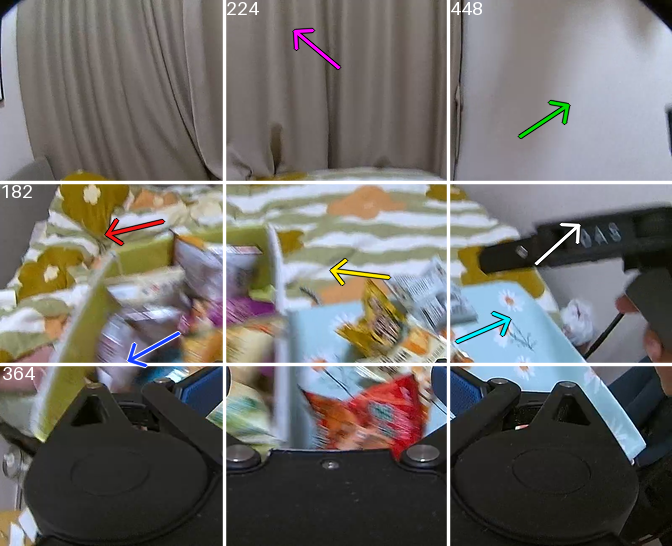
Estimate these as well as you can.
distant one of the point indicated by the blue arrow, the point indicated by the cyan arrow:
point indicated by the cyan arrow
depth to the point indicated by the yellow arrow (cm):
81.4
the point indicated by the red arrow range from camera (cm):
92.2
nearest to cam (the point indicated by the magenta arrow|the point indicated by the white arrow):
point indicated by the white arrow
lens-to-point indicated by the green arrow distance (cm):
64.8
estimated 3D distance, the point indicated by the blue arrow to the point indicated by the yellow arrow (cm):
62.2
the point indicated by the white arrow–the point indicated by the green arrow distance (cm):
103.6
